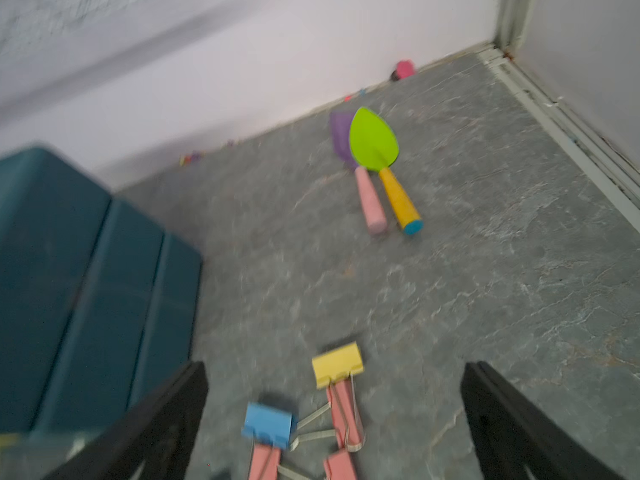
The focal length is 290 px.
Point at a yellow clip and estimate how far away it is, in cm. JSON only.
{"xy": [336, 365], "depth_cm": 29.5}
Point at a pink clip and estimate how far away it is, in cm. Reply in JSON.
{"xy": [265, 463], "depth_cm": 27.1}
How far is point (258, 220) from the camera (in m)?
0.438
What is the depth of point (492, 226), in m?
0.345
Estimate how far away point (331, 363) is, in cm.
29.7
